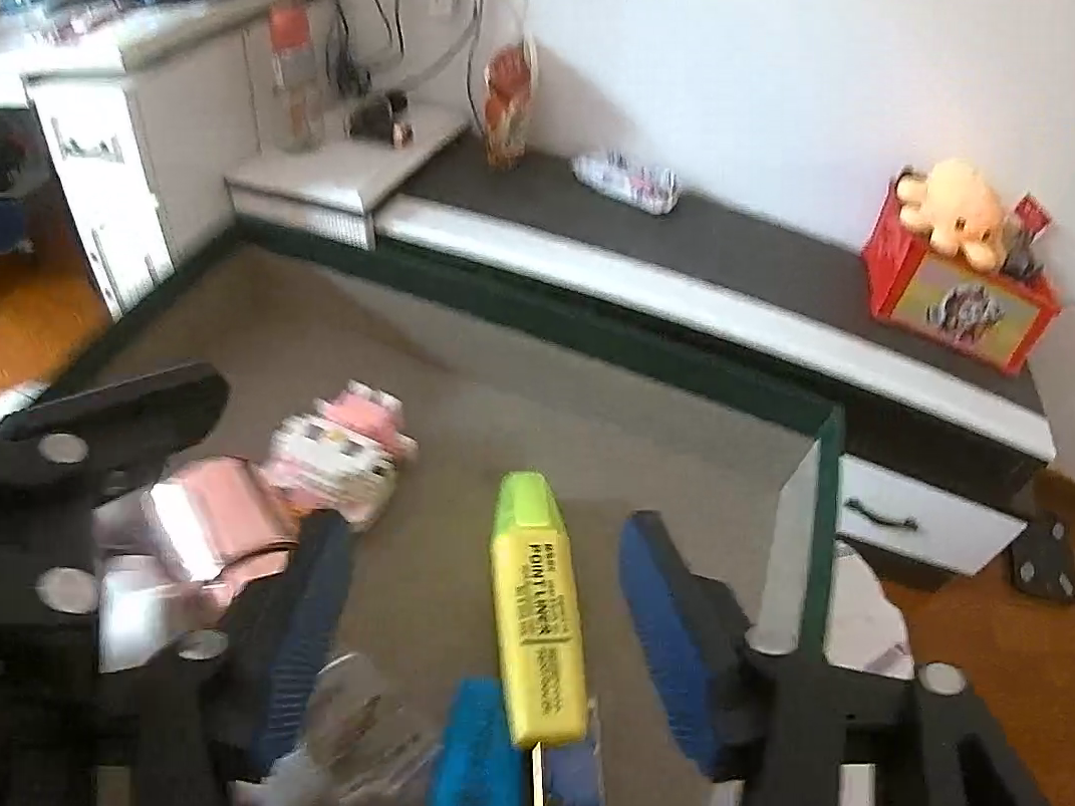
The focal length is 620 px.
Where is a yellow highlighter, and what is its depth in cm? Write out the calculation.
Location: (534, 586)
Endpoints: (496, 613), (578, 604)
Size in pixels = √((578 − 496)² + (613 − 604)²) = 82 px
Actual size ≈ 2.6 cm
Distance from the camera = focal length × actual size / size in pixels = 620 × 2.6 / 82 = 19.7 cm
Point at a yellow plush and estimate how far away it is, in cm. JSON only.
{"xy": [953, 206], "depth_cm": 70.4}
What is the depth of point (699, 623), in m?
0.08
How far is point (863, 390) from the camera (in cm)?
76.9
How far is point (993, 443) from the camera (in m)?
0.70
